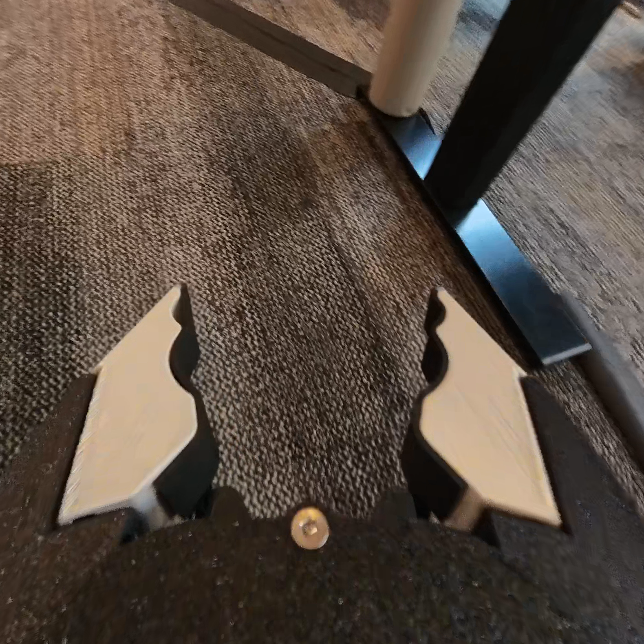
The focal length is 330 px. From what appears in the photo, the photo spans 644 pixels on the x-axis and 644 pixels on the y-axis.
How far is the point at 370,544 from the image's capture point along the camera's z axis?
0.05 m

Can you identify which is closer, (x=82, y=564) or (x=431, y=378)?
(x=82, y=564)

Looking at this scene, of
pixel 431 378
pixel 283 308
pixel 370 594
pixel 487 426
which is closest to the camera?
pixel 370 594

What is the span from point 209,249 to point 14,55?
0.57m

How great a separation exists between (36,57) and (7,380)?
616mm

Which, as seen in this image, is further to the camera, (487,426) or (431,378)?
(431,378)

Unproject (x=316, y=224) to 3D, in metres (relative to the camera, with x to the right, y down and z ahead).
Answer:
(-0.010, -0.142, 0.479)

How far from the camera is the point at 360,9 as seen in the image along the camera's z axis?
31.16 inches

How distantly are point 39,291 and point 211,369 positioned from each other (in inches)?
9.18

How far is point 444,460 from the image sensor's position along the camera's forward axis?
0.221 ft

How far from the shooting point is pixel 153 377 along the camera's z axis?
3.29 inches

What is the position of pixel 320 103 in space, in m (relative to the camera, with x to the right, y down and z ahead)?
(-0.006, -0.408, 0.607)

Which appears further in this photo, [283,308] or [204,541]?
[283,308]

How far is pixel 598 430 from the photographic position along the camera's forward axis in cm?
39.7

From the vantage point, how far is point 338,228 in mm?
481

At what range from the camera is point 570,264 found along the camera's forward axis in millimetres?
508

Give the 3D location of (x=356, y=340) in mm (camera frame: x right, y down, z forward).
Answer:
(41, 22, 407)

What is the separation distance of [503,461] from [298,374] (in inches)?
12.53

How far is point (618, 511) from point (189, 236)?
473 mm

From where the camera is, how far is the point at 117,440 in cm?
6.8

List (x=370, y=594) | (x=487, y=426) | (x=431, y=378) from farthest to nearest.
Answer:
(x=431, y=378)
(x=487, y=426)
(x=370, y=594)

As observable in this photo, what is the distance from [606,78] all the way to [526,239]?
612 millimetres

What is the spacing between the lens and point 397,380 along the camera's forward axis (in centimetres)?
39.1
